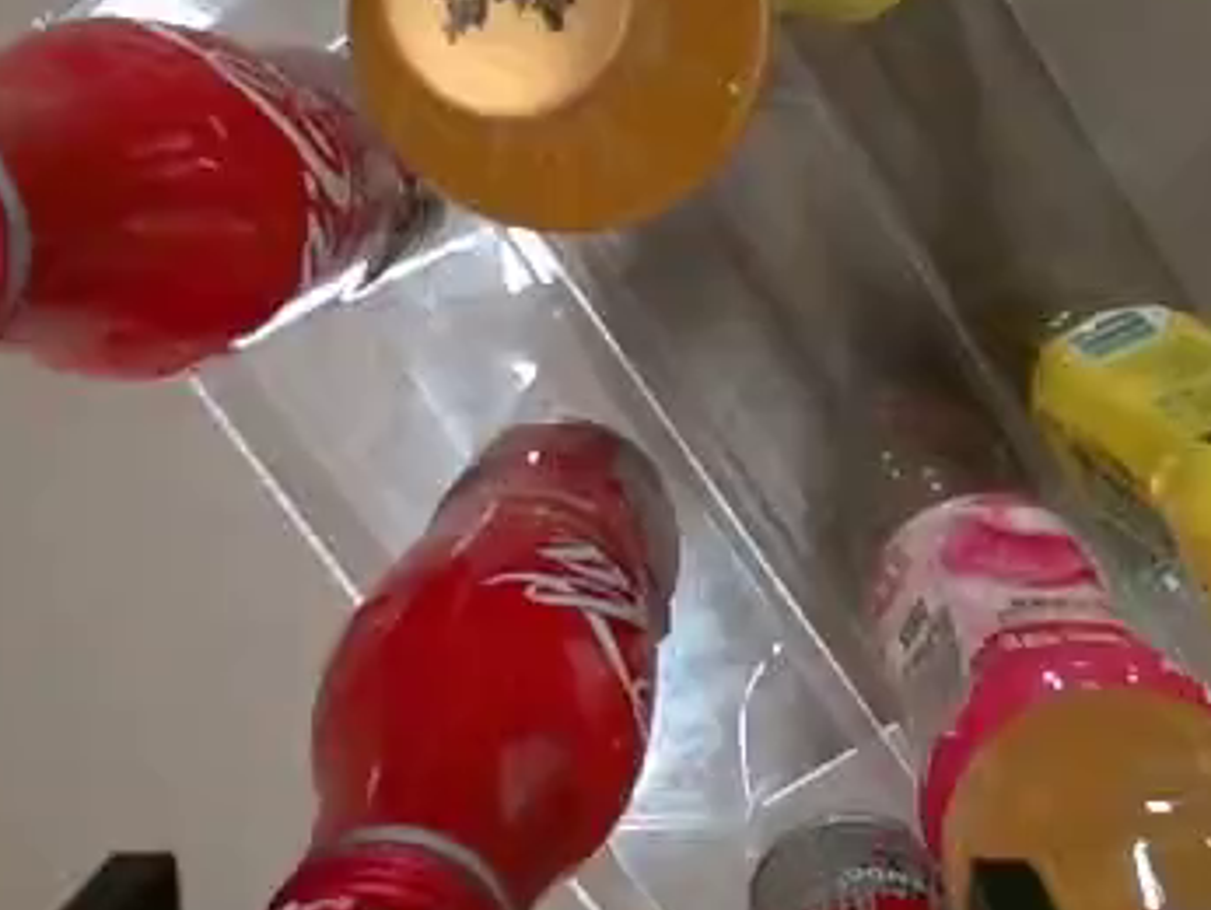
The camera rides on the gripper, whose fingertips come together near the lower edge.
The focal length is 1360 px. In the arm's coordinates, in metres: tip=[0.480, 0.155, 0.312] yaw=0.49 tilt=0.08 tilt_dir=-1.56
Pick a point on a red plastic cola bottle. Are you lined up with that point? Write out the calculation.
Red plastic cola bottle: at (477, 719)
Where the gripper would land: (605, 766)
Offset right in the picture ~ -0.016 m
Offset up in the picture ~ 0.010 m
Picture right, in the arm's axes = (cos(yaw), sin(yaw)) = (cos(0.49), sin(0.49)) = (0.882, 0.471)
Picture up, in the arm's axes = (-sin(yaw), cos(yaw)) = (-0.471, 0.882)
Move = offset right * picture right + offset up * picture up = -0.016 * (0.882, 0.471) + 0.010 * (-0.471, 0.882) = (-0.019, 0.001) m
New position = tip + move = (0.480, 0.155) + (-0.019, 0.001) = (0.461, 0.156) m
Distance to move = sqrt((-0.019)**2 + 0.001**2) = 0.019 m
Lined up (within 0.02 m)? 0.019 < 0.02, so yes
